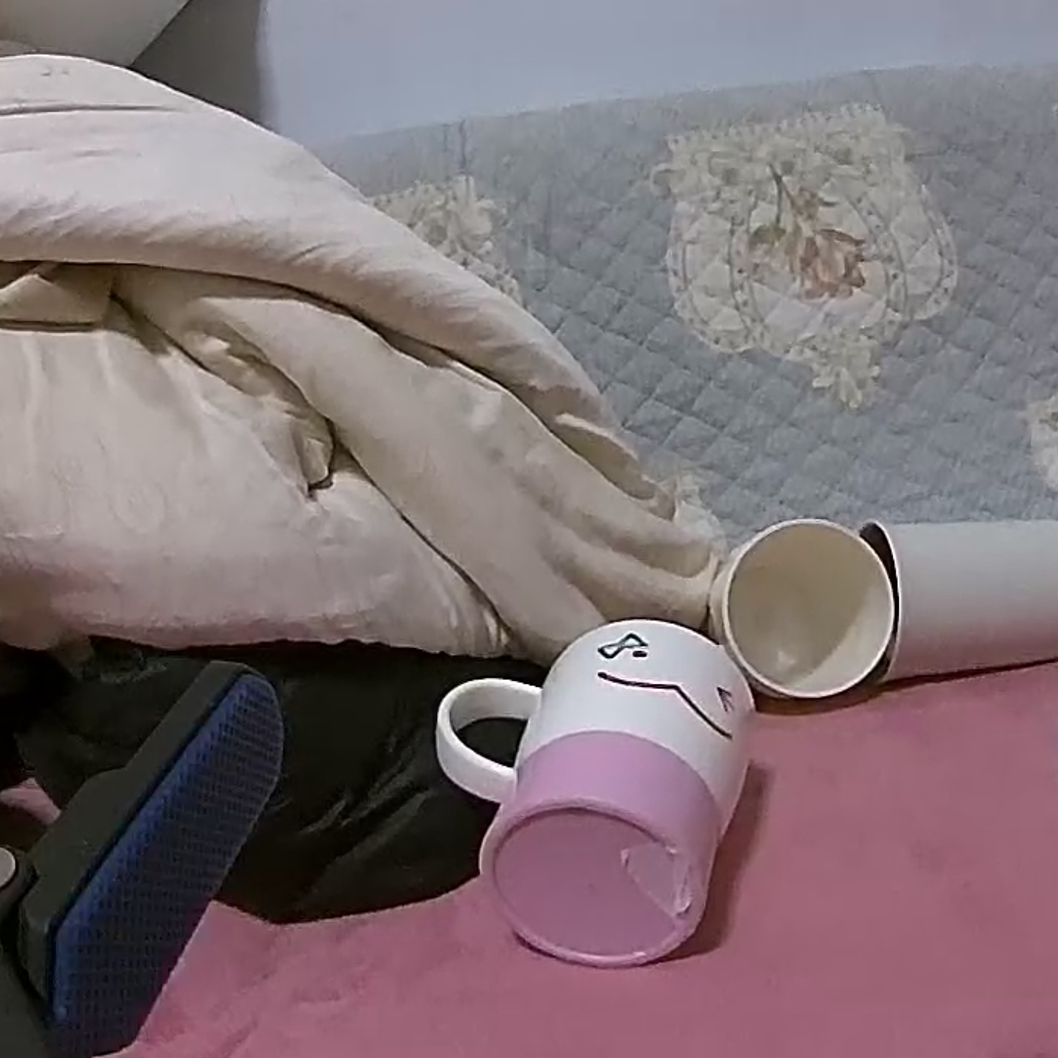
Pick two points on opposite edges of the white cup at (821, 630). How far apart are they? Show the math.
Real size: about 8.4 cm
Edge pixels: (755, 538), (860, 684)
Apparent size = sqrt((860 - 755)^2 + (684 - 538)^2) = 180 px
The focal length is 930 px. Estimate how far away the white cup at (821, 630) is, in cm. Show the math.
Depth = focal length * real size / apparent size = 930 * 8.4 / 180 = 43.4 cm
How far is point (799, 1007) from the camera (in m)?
0.208
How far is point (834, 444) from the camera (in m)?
0.579
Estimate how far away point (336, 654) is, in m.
0.299
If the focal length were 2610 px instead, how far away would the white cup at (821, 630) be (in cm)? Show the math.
Depth = focal length * real size / apparent size = 2610 * 8.4 / 180 = 121.8 cm
